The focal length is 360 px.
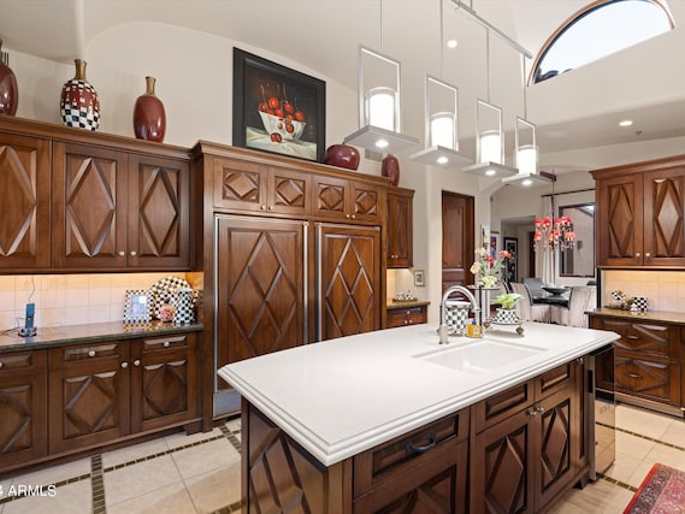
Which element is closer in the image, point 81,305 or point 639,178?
point 81,305

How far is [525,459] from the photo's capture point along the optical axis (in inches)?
65.2

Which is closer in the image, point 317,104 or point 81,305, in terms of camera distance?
point 81,305

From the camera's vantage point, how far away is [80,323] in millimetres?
2998

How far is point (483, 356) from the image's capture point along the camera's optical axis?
203 centimetres

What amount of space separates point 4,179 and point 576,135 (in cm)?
526

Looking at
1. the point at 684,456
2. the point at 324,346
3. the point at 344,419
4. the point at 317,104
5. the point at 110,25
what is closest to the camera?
the point at 344,419

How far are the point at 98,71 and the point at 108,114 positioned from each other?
353 mm

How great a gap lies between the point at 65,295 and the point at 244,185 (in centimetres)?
167

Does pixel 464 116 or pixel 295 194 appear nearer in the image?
pixel 295 194

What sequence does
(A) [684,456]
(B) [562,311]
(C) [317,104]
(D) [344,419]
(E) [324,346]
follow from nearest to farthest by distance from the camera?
(D) [344,419], (E) [324,346], (A) [684,456], (C) [317,104], (B) [562,311]

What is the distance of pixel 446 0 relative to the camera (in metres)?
3.08

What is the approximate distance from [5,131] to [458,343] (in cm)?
324

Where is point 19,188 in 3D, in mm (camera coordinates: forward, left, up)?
(2505, 2188, 466)

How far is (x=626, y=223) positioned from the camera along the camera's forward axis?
370cm

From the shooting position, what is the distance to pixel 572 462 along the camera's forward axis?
2.01 meters

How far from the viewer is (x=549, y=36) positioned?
388 centimetres

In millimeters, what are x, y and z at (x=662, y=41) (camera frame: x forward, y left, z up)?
(2989, -2781, 1869)

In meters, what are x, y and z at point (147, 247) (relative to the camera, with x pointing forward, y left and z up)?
(2.98, 1.59, 0.08)

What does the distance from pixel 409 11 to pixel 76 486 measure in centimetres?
449

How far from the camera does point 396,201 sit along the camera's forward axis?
15.4 feet

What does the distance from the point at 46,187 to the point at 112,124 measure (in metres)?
0.88

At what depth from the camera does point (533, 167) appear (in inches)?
92.8
